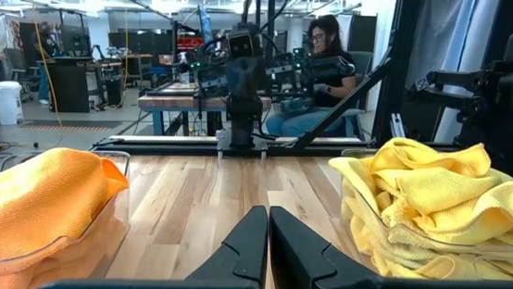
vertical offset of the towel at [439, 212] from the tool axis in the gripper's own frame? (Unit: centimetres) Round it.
9 centimeters down.
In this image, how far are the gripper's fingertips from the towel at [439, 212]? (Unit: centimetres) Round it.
About 27 centimeters.
